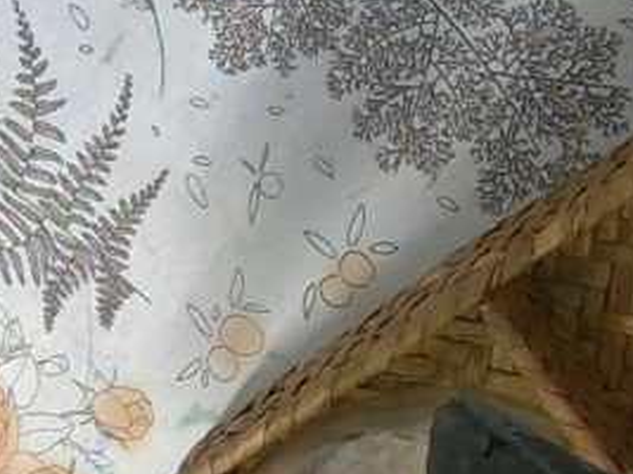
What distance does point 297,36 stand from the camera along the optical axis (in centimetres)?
26.8

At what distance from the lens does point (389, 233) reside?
266 millimetres

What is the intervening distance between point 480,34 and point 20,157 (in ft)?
0.432

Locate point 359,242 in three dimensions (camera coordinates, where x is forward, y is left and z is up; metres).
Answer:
(0.268, -0.010, -0.002)

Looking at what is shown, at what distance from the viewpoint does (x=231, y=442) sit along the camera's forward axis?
0.722ft

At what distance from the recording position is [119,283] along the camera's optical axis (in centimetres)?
28.7

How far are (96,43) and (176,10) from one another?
0.084 ft

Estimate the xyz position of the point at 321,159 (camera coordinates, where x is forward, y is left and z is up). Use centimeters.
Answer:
(26.9, 0.0, 2.0)

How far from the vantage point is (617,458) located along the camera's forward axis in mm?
210

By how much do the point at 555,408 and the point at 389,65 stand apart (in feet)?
0.335

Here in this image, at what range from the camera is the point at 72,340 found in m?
0.293

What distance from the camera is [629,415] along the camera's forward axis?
25.4 cm

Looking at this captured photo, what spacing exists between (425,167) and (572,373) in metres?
0.064

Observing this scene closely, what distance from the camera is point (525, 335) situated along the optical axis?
20.4 centimetres

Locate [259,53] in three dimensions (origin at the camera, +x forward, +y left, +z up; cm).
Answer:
(27.1, 1.6, 4.8)

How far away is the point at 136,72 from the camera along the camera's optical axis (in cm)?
28.0

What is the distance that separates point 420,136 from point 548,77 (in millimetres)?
32
